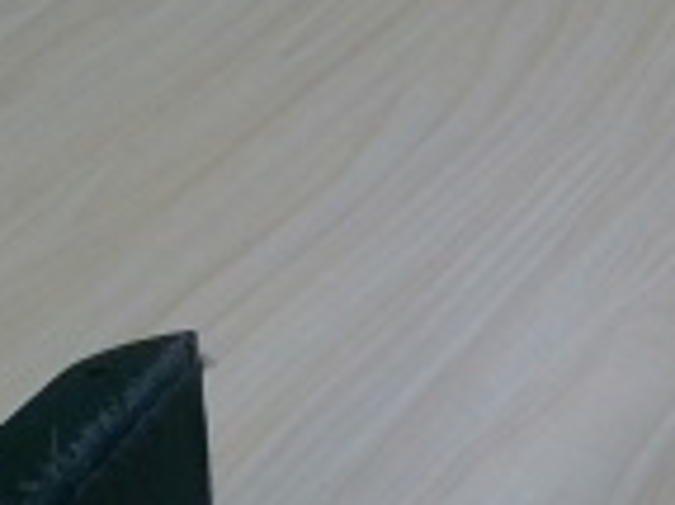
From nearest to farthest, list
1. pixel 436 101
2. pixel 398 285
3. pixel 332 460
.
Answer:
pixel 332 460
pixel 398 285
pixel 436 101

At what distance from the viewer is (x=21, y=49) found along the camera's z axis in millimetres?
410

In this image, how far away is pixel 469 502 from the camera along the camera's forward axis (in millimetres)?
265

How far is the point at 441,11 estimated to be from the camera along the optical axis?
402 mm

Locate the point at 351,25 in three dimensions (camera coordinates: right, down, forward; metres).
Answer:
(0.007, -0.085, 0.401)

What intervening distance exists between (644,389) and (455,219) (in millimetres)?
85

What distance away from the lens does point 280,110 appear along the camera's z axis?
37.4cm

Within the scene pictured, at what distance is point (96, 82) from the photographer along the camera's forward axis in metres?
0.394

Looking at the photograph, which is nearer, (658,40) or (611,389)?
(611,389)

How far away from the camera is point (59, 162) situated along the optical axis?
367mm

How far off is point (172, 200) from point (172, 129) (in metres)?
0.034

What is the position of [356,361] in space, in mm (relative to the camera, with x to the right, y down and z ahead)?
(6, 32, 299)

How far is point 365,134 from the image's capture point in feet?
1.185

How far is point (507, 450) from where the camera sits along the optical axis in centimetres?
27.3

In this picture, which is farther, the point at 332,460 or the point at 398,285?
the point at 398,285

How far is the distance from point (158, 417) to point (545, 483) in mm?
196

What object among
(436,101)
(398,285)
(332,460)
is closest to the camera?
(332,460)

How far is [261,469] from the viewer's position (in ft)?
0.917

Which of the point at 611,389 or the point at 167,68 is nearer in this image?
the point at 611,389

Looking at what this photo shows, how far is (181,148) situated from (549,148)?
0.411ft

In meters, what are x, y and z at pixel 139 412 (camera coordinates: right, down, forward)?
(-0.016, 0.013, 0.086)

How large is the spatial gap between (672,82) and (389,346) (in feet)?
0.498

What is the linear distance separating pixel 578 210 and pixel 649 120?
0.168ft
